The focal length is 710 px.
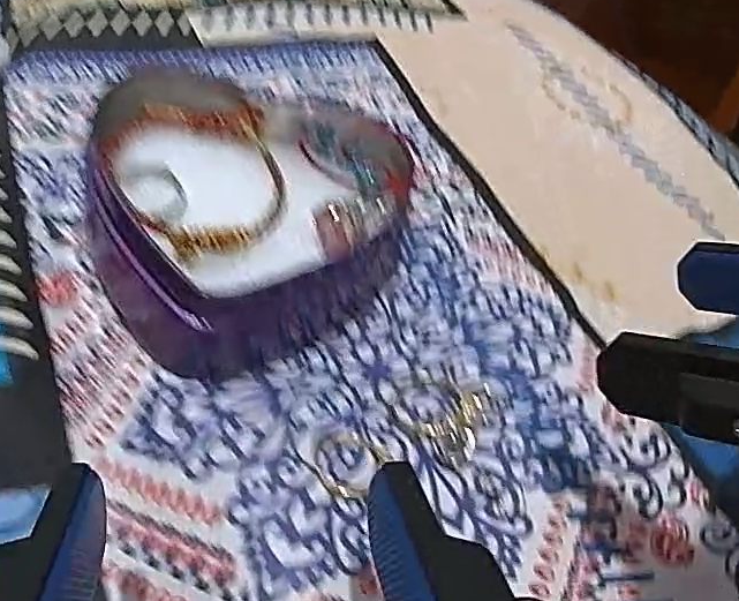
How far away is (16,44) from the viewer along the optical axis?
257 millimetres

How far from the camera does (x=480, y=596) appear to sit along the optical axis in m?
0.08

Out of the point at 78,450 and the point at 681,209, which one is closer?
the point at 78,450

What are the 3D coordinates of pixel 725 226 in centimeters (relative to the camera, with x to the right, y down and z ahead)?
(17.0, -3.4, 30.3)

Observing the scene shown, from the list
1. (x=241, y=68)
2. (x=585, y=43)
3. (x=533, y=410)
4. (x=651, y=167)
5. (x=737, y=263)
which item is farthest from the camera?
(x=585, y=43)

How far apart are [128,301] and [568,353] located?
135mm

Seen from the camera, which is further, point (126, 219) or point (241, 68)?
point (241, 68)

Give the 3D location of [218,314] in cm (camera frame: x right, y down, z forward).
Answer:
(-3.6, 0.3, 16.7)

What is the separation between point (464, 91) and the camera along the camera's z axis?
32.1cm

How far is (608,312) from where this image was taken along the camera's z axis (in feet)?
0.80

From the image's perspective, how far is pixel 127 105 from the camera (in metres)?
0.21

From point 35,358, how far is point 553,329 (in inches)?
6.30

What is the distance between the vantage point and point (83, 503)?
10.4 cm

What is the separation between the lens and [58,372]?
182mm

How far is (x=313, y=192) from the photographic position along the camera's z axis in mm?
221

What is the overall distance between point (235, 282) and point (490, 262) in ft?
0.33

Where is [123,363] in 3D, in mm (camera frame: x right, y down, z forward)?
(-69, 18, 191)

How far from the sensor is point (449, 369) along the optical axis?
0.684 feet

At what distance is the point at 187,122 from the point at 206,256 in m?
0.06

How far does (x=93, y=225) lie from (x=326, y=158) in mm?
83

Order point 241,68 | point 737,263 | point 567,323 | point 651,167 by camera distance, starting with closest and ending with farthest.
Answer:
point 737,263 → point 567,323 → point 241,68 → point 651,167

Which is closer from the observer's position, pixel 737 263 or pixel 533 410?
pixel 737 263

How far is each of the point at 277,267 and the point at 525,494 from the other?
9.1cm
